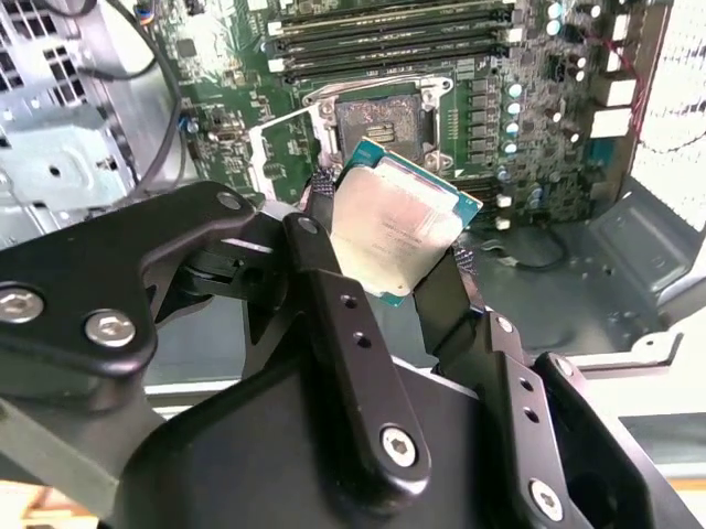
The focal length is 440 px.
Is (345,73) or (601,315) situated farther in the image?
(345,73)

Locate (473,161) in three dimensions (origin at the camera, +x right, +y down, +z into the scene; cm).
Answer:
(9.0, -7.4, 32.0)

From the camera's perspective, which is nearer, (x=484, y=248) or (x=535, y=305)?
(x=535, y=305)

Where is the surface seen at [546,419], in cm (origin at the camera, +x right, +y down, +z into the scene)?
(3.8, 3.1, 8.5)

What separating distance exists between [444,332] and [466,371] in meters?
0.024

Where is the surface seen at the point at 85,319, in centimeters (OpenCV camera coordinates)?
(-3.7, 0.8, 6.0)

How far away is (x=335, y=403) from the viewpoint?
0.067m

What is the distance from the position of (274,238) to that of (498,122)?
0.826ft

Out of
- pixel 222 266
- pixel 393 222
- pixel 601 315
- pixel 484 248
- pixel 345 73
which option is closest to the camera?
pixel 222 266

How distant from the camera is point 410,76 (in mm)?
291

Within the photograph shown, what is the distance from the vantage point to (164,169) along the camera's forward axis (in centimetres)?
35.0

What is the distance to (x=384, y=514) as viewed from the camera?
0.059 metres

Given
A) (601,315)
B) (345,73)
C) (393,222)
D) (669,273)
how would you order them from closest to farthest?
(393,222) → (669,273) → (601,315) → (345,73)

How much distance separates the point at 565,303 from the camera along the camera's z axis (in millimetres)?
283

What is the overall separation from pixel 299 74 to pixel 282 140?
0.050 metres

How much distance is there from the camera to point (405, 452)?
61 mm

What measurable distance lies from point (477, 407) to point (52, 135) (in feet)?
0.856

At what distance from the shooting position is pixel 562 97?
297 mm

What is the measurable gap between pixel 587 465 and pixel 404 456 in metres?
0.055

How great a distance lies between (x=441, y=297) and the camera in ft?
0.467

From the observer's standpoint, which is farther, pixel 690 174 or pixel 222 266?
pixel 690 174

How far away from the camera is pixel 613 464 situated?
87mm

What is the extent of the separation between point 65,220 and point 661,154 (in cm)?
36.9
